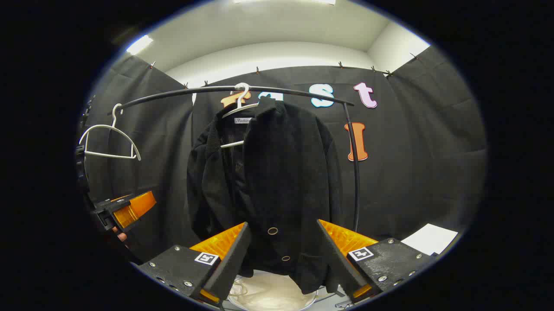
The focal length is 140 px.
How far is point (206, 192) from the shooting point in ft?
0.971

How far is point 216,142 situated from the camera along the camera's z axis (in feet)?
1.061

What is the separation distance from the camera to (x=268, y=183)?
0.888 feet

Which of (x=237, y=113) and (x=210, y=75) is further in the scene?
(x=210, y=75)

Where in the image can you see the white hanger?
(236,109)

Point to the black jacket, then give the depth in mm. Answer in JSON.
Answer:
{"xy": [277, 181], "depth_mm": 271}

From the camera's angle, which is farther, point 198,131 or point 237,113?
point 198,131

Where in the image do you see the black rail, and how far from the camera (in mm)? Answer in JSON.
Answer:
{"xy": [216, 89], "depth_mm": 330}

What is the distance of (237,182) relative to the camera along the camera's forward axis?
0.360 meters

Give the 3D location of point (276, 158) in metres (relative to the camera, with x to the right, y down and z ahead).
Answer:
(-0.004, -0.001, 0.271)

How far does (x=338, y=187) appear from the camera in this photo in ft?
0.752

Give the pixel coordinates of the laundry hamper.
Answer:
[268,298]

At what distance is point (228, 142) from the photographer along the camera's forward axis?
358mm

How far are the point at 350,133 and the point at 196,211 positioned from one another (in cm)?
58.8

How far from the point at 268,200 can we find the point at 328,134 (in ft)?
0.625

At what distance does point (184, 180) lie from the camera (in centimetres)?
93.0

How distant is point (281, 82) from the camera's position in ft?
3.419

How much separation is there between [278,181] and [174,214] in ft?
3.465

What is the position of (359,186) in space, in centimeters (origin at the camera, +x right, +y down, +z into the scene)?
(27.7, 10.9, 40.9)

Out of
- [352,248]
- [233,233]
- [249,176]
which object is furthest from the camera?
[249,176]

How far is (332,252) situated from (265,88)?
44.5cm
